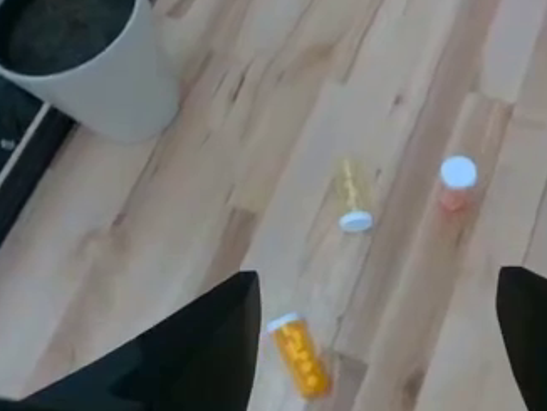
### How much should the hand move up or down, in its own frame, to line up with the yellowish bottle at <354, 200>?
down: 4.3 in

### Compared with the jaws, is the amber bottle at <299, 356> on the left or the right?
left

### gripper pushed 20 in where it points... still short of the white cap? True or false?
false

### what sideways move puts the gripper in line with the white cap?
right: 3.5 in

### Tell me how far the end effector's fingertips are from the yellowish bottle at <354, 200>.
14.5 in

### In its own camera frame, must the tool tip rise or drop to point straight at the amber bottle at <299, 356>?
down

